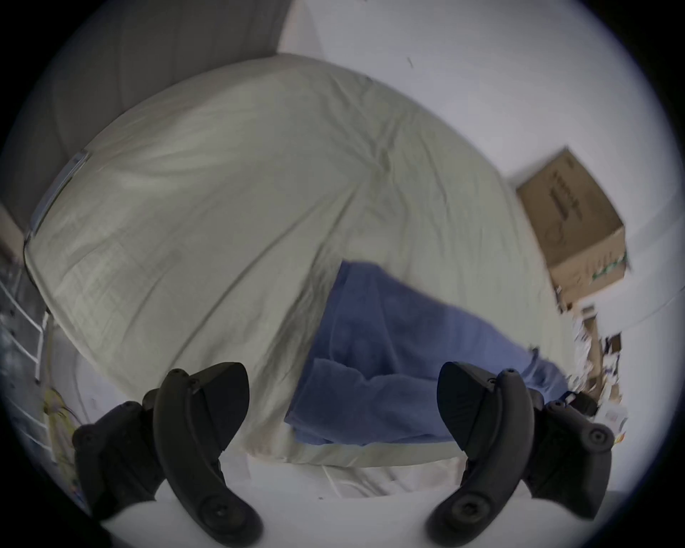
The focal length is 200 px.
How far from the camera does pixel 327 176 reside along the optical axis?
0.763 feet

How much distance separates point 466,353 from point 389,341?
12.6 centimetres

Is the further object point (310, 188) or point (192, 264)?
point (310, 188)

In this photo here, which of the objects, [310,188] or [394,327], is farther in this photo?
[310,188]

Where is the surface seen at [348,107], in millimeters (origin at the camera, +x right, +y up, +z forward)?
(13, 373, 352)

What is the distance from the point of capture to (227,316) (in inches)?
5.32

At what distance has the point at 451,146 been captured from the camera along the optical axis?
0.533 m

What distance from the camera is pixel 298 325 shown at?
0.156 metres

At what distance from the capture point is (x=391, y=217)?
0.814 ft

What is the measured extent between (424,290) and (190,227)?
0.253 metres

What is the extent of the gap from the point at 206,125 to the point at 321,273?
0.285 metres

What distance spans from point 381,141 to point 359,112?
0.120 meters

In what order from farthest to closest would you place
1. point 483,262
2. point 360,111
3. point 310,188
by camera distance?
point 360,111 → point 483,262 → point 310,188

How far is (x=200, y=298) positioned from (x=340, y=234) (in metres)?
0.144

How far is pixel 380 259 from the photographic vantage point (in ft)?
0.701

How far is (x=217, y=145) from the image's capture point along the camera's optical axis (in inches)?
7.56

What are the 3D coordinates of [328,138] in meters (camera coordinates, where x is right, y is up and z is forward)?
(-0.022, 0.211, 0.269)

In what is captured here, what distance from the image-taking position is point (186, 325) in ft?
0.393

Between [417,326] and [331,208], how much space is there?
0.157 metres

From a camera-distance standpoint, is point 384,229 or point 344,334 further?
point 384,229

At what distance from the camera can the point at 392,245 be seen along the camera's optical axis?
22.9cm

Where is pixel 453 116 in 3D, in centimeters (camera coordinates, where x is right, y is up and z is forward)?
(54.5, 77.9, 69.2)

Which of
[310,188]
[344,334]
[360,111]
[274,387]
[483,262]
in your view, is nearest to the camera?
[274,387]
